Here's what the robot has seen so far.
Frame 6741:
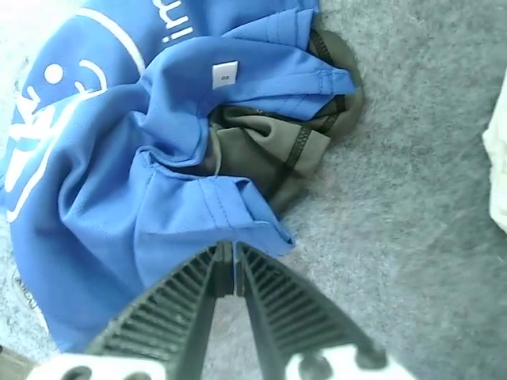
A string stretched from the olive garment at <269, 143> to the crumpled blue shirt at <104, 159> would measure 8.8 centimetres.
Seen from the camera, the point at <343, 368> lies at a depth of 7.4 centimetres.
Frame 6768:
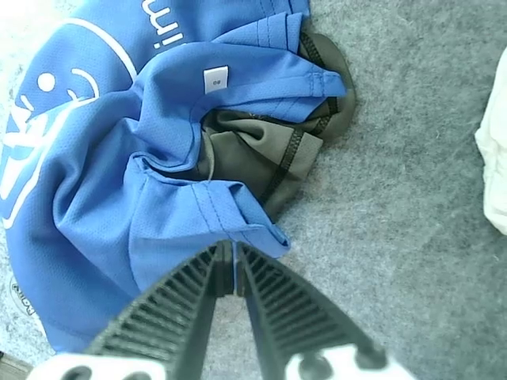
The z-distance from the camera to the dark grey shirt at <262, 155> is 21.3 centimetres.
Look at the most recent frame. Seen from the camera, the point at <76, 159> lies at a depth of 17.0 centimetres.
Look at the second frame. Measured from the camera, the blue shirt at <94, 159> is 18.0 centimetres away.
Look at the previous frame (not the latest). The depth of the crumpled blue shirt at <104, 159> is 18.0 centimetres.
